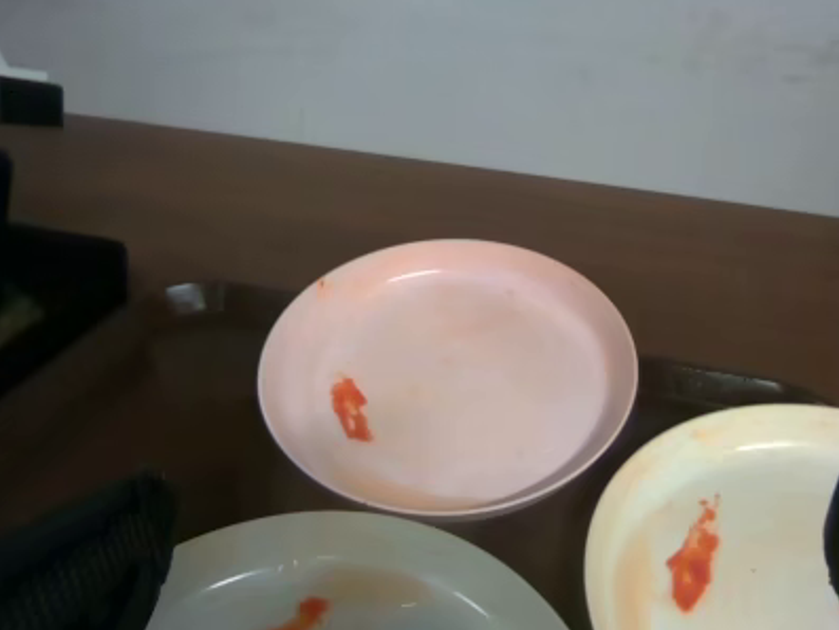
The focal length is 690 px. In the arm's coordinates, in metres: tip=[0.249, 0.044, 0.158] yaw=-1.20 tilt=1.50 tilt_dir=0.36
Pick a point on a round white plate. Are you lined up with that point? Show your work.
Round white plate: at (763, 455)
Going straight down, the gripper lands: below the image
Error right in the image ≈ 0.128 m
Error up in the image ≈ 0.161 m
Image right, in the arm's axes = (cos(yaw), sin(yaw)) = (cos(-1.20), sin(-1.20)) = (0.362, -0.932)
Image up, in the arm's axes = (-sin(yaw), cos(yaw)) = (0.932, 0.362)
Move = error right × image right + error up × image up = 0.128 × (0.362, -0.932) + 0.161 × (0.932, 0.362) = (0.196, -0.061) m
Target = tip + move = (0.249, 0.044) + (0.196, -0.061) = (0.445, -0.017) m
Distance to move = √(0.196² + (-0.061)²) = 0.205 m
Lined up (within 0.02 m)? 0.205 ≥ 0.02, so no
